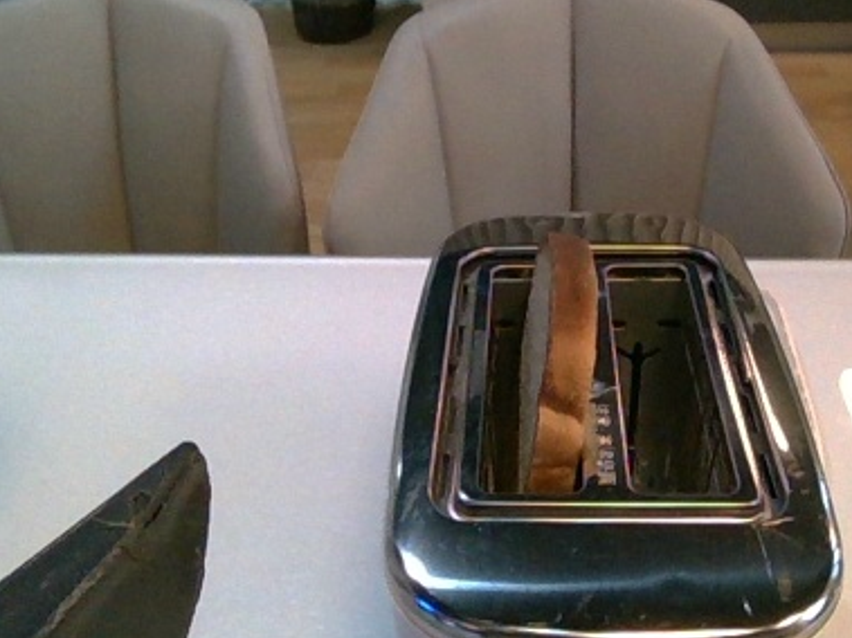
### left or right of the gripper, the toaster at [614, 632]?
Right.

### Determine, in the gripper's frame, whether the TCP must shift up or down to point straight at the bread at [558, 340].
Down.

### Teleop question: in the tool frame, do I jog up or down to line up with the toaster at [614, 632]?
Down.

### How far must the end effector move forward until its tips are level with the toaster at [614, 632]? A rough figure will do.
Around 4 inches.

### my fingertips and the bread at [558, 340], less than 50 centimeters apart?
Yes.

